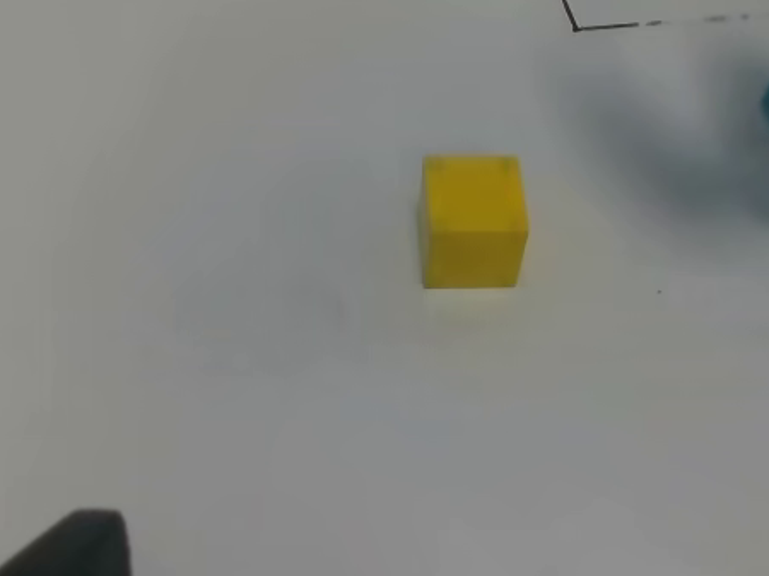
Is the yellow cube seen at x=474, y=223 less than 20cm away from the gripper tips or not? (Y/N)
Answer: N
